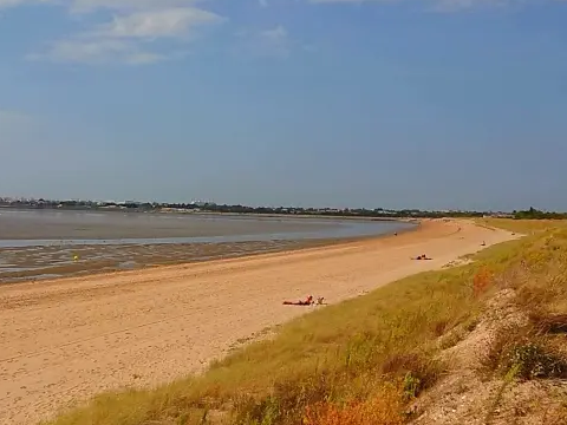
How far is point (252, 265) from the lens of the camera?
110 ft

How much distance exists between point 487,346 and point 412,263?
85.8 feet

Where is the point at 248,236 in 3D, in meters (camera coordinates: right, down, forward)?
(-3.42, 2.42, 64.32)

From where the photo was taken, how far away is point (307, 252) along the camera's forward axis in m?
43.5

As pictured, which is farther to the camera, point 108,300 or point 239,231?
point 239,231

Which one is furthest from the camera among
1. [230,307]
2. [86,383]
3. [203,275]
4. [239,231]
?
[239,231]

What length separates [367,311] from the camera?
14962 mm

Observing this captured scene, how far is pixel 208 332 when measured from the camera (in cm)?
1505

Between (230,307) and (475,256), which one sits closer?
(230,307)

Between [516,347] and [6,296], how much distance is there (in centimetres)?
1644

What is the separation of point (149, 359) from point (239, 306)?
6.96m

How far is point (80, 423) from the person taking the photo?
7.44m

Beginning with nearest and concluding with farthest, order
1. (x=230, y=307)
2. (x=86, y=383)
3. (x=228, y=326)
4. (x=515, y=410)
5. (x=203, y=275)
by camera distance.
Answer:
(x=515, y=410) < (x=86, y=383) < (x=228, y=326) < (x=230, y=307) < (x=203, y=275)

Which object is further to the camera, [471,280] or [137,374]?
[471,280]

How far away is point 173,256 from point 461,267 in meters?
17.5

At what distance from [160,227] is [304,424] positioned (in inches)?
2814

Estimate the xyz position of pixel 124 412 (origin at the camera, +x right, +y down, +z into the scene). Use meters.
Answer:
(-1.89, 2.39, 7.71)

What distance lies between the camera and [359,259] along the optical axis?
3735 cm

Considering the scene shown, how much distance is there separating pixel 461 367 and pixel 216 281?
18.1 metres

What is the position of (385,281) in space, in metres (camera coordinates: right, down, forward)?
(3.91, 2.68, 25.57)

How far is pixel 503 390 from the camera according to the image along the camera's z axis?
22.3 feet

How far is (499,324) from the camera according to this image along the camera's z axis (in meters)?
8.91

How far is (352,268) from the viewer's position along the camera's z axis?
3168cm
